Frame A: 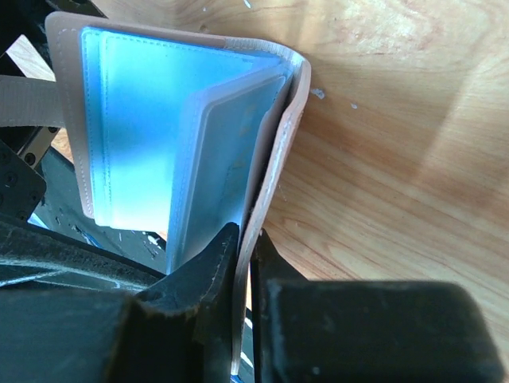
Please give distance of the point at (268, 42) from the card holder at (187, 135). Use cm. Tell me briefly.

Straight line: 5.5 cm.

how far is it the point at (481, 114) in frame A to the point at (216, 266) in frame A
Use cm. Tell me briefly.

8.9 cm

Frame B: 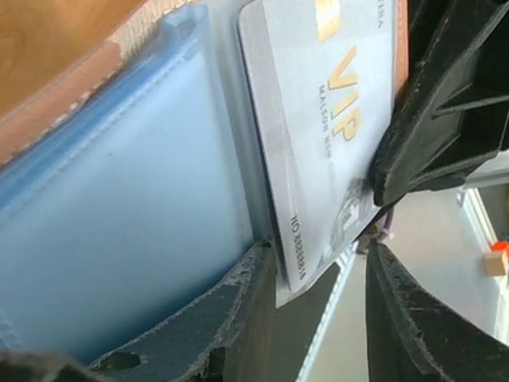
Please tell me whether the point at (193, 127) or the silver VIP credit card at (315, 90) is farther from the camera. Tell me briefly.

The silver VIP credit card at (315, 90), by depth.

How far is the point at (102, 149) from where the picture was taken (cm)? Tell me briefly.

Around 10.1 cm.

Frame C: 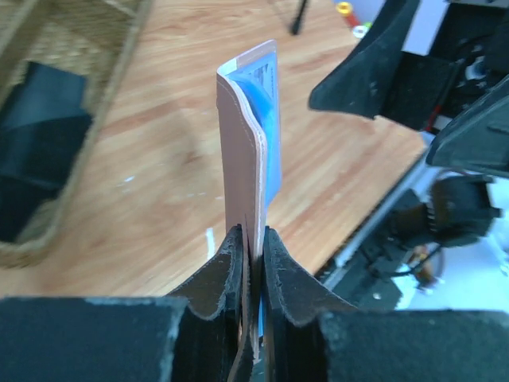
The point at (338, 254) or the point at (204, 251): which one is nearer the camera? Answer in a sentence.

The point at (204, 251) sits closer.

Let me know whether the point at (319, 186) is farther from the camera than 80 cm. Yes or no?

No.

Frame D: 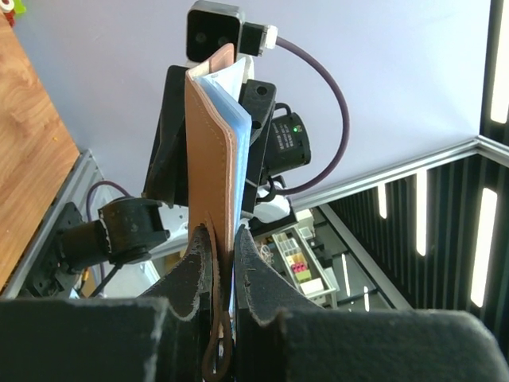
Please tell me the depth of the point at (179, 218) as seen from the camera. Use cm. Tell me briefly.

About 50.7 cm.

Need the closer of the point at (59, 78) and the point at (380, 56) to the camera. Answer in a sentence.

The point at (59, 78) sits closer.

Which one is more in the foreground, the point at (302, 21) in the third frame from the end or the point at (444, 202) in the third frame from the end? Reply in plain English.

Going with the point at (302, 21) in the third frame from the end.

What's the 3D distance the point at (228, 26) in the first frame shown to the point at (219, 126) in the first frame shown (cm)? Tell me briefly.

Around 6.4 cm, point to point.

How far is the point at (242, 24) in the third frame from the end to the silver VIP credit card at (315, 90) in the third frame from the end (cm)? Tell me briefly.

3.1 cm

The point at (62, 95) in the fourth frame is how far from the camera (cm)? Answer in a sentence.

It's 65.7 cm away.

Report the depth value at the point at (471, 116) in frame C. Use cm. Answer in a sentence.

I'd estimate 15.8 cm.

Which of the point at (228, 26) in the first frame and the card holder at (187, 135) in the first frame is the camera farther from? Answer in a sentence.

The point at (228, 26) in the first frame is further away.

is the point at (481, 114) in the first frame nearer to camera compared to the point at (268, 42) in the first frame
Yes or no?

Yes.

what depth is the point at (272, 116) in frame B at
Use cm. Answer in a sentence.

It's roughly 12.9 cm from the lens.

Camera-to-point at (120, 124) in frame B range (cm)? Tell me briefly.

10.3 cm from the camera.

